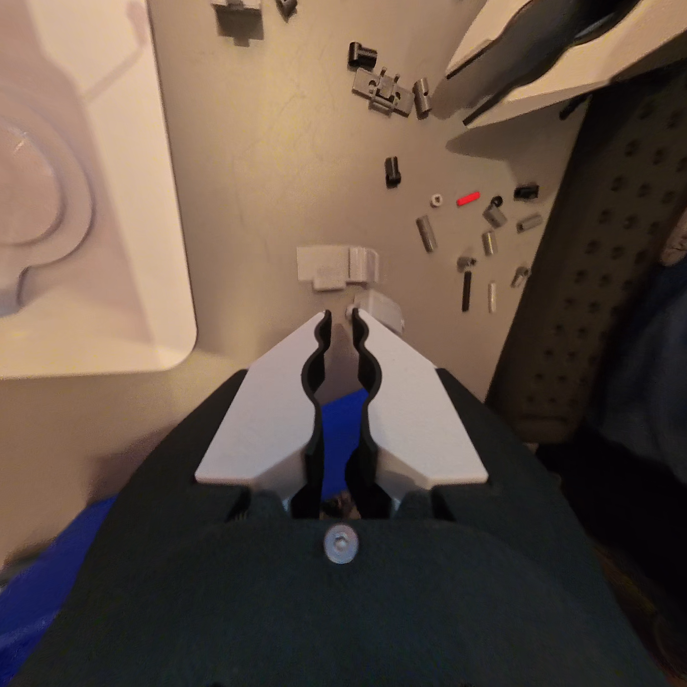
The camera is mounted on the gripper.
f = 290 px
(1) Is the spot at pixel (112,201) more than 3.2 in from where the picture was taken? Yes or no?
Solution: yes
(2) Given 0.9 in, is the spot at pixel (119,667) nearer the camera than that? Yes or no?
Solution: no
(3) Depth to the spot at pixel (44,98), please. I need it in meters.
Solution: 0.147 m
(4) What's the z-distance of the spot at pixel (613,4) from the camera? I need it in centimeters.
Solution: 17.9 cm
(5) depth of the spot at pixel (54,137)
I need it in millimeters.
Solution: 149 mm
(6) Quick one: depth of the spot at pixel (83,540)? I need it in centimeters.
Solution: 18.4 cm
